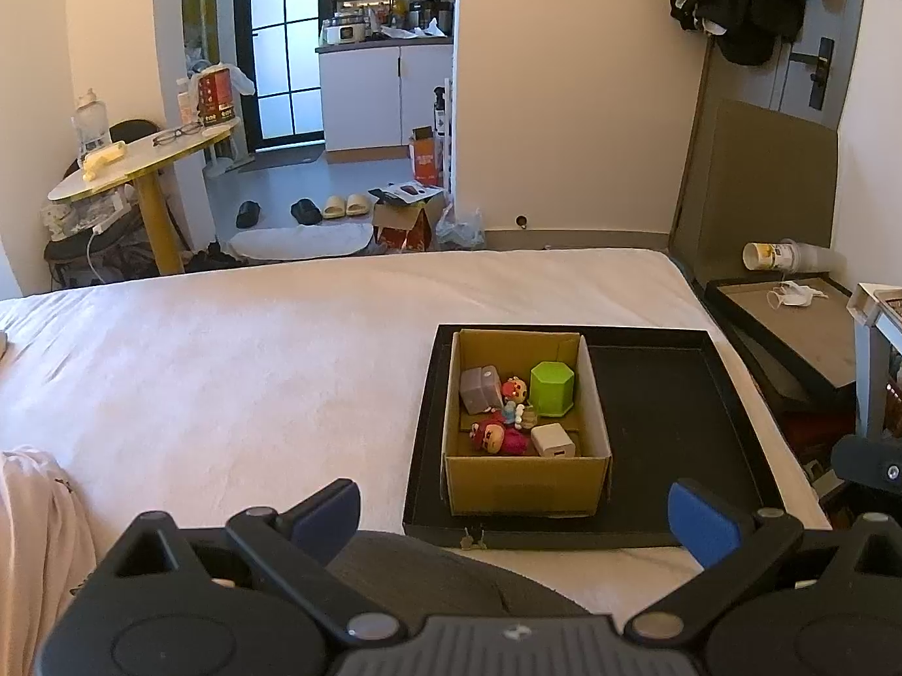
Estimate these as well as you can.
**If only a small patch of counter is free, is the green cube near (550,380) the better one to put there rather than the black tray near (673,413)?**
Yes.

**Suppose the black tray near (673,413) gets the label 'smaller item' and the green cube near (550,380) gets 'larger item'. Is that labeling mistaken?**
Yes.

